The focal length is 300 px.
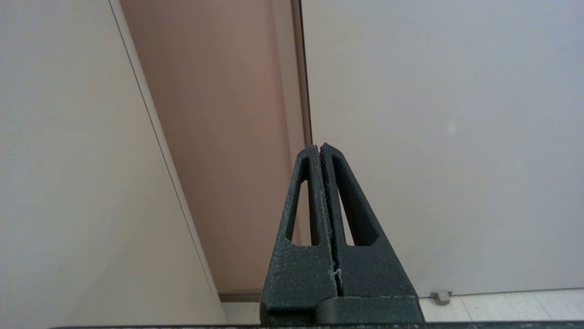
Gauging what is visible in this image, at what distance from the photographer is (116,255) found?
15.57 inches

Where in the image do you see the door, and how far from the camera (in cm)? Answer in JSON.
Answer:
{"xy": [447, 136], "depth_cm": 59.0}

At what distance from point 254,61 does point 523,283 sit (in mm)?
870

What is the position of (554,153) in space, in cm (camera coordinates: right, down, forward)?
(53.1, -3.0, 59.1)

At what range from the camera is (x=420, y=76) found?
538 millimetres

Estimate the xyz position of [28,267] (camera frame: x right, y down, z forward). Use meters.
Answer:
(-0.250, 0.094, 0.279)

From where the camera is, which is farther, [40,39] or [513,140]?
[513,140]

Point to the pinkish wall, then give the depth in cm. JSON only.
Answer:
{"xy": [218, 136], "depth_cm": 64.4}

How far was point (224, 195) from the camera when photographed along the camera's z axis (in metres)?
0.72

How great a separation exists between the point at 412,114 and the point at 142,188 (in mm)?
500

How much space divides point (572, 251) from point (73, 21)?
1070mm

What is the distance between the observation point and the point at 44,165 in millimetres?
304

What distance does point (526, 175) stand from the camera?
618 mm

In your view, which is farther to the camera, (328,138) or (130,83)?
(328,138)

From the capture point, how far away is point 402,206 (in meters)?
0.68

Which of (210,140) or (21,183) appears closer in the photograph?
(21,183)

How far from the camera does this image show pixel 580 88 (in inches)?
20.83

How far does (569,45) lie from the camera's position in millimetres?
496

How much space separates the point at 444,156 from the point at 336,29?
0.34 meters
